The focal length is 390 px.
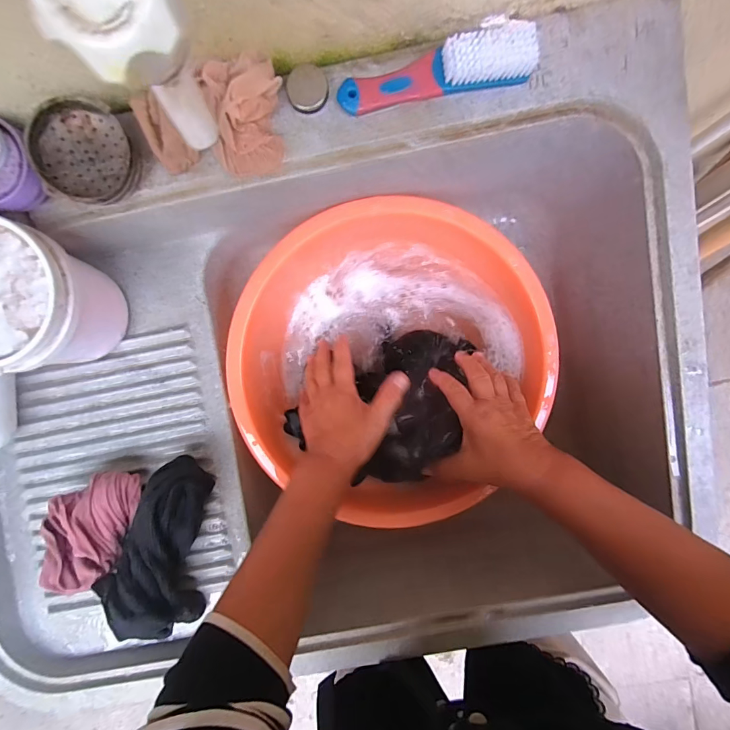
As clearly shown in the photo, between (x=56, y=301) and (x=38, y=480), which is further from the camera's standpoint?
(x=38, y=480)

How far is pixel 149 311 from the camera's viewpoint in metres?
0.438

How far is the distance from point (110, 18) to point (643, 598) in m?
0.478

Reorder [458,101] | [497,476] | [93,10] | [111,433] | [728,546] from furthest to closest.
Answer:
[728,546] > [111,433] > [497,476] > [458,101] > [93,10]

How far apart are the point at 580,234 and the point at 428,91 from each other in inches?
9.72

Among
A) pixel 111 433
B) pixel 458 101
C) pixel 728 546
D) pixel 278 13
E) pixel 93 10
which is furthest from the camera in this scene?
pixel 728 546

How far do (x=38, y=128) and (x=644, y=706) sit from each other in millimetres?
1841

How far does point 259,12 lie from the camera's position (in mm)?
291

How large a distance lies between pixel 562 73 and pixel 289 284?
0.319 metres

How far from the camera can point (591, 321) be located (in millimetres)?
469

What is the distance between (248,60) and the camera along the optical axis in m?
0.315

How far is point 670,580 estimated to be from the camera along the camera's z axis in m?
0.299

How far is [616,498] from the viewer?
1.102ft

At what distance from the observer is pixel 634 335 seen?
0.400 m

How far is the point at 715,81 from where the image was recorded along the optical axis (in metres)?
0.512

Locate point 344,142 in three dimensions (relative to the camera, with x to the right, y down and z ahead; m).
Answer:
(-0.019, -0.192, 0.354)

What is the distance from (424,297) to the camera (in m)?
0.522

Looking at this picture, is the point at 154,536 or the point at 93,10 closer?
the point at 93,10

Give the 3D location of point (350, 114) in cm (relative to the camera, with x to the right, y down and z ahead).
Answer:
(-1.3, -21.0, 34.5)

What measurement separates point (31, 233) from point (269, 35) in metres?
0.248

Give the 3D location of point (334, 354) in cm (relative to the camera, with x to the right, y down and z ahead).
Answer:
(-3.7, -1.0, 45.9)

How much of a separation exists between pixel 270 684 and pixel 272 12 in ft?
1.658

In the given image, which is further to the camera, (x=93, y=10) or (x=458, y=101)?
(x=458, y=101)
